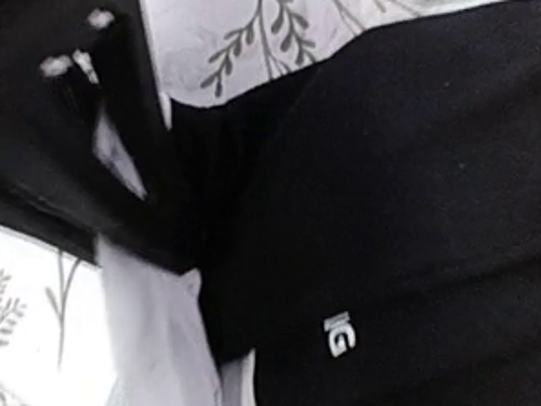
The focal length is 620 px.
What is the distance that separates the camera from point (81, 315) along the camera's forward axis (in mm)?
173

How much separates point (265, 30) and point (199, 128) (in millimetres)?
39

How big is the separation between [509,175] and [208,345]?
0.081m

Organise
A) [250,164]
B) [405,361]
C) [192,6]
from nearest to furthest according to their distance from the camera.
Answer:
[405,361] → [250,164] → [192,6]

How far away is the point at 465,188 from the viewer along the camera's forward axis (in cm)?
14.0

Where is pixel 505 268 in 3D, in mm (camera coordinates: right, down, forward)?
(53, 14, 133)

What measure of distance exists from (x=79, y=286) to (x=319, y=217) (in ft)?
0.250

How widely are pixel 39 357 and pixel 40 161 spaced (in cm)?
8.7

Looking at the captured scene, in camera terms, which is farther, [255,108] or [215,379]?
[255,108]

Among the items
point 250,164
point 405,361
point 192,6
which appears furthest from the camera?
point 192,6

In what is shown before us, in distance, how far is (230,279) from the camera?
15.0 centimetres

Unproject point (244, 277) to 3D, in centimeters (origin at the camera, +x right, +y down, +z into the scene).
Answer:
(-0.6, 1.8, 14.9)

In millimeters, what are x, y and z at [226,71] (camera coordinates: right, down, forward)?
(-13, -39, 182)

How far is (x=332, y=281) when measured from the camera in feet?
0.466

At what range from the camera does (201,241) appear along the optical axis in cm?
15.7

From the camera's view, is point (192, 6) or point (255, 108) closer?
point (255, 108)

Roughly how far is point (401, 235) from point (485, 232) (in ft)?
0.064

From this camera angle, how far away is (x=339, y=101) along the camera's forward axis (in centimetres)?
15.5

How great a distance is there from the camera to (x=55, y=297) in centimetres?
17.7

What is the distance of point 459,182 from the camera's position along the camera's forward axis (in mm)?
141

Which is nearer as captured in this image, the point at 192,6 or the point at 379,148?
the point at 379,148

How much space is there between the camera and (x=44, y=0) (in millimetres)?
105
